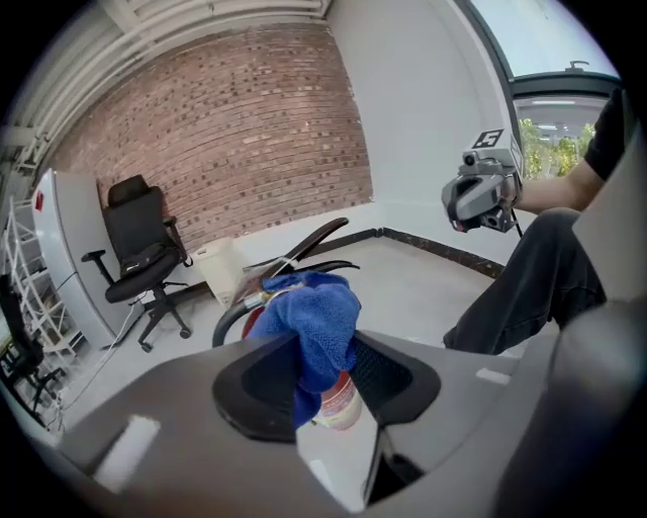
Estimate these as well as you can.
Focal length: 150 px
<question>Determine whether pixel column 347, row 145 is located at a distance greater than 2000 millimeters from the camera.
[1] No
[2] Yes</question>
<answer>[1] No</answer>
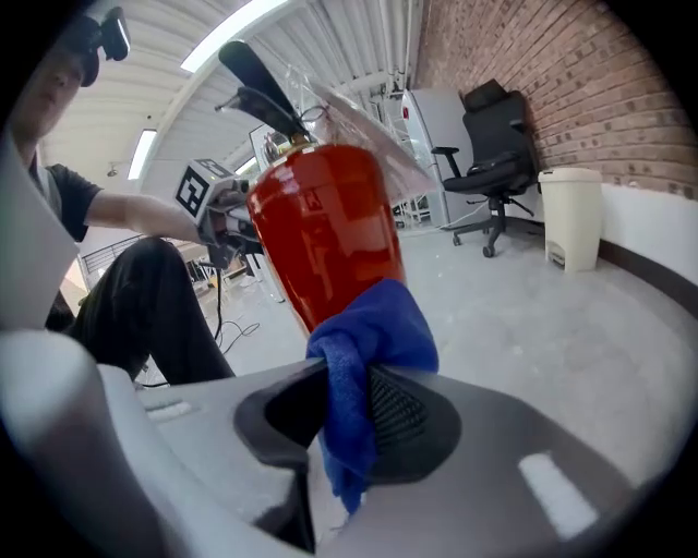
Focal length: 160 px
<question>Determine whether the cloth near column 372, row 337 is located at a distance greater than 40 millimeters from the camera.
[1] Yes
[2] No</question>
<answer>[1] Yes</answer>
